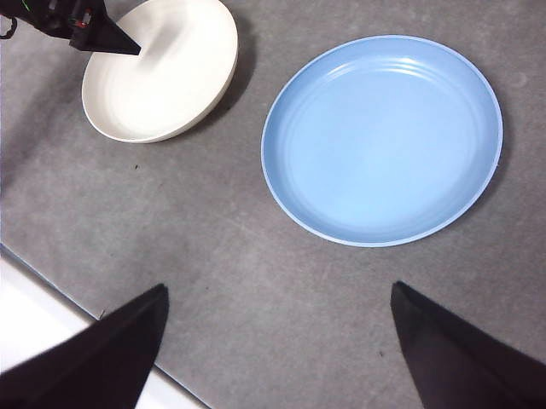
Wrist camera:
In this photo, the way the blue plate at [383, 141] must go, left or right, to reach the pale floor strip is left.
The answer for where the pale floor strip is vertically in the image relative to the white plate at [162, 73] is down.
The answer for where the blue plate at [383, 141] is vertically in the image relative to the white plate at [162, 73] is down.
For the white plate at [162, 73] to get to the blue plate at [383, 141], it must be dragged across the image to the right.
